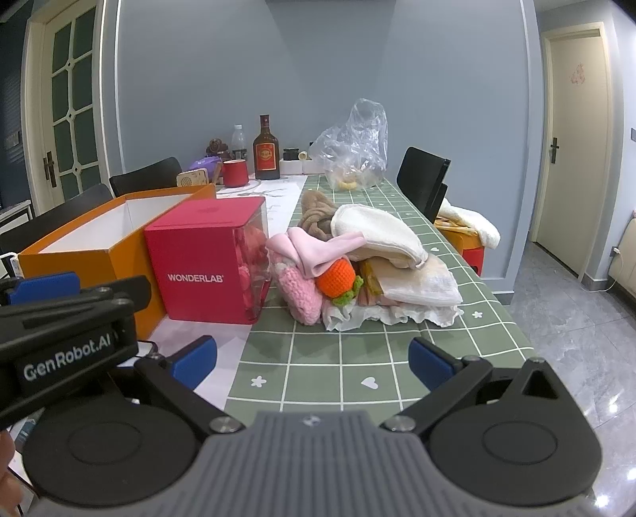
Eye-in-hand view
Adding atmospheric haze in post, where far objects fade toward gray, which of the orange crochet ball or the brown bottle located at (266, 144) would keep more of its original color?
the orange crochet ball
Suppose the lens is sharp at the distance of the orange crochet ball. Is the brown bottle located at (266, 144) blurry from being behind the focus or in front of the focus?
behind the focus
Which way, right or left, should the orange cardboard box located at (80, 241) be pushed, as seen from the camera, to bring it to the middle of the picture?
right
